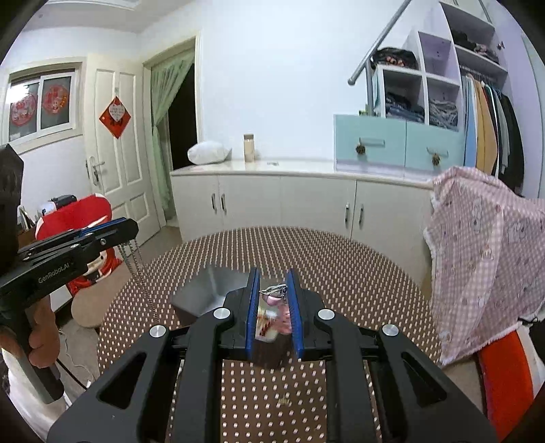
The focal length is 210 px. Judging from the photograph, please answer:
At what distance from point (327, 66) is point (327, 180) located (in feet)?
2.757

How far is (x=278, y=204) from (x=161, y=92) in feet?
6.288

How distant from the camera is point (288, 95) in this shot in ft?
4.089

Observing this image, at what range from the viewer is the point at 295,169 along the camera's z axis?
105.5 cm

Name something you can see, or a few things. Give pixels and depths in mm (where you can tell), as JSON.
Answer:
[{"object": "pink checked cloth", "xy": [487, 256]}, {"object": "white cabinet", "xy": [290, 201], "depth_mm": 1058}, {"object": "polka-dot tabletop", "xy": [358, 272], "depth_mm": 372}, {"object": "pink charm", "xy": [274, 294]}, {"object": "dark metal box", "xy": [207, 294], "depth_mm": 303}]

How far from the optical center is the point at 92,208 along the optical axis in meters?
0.747

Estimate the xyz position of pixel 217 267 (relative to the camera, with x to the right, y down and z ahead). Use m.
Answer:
(-0.079, 0.066, 0.295)

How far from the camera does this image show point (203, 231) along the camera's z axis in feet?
4.422

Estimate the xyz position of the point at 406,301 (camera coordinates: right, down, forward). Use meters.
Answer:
(0.223, 0.130, 0.279)

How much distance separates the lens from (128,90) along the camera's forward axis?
55.70 inches

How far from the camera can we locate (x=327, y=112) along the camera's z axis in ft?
3.958

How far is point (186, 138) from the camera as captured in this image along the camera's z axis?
213.4cm

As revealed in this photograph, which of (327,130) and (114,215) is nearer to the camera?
(327,130)

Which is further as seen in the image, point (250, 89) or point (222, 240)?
point (250, 89)

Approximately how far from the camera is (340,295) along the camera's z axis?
31.9 cm

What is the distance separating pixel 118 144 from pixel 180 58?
107.7 cm

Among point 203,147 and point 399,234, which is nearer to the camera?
point 399,234

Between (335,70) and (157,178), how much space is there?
2085 millimetres
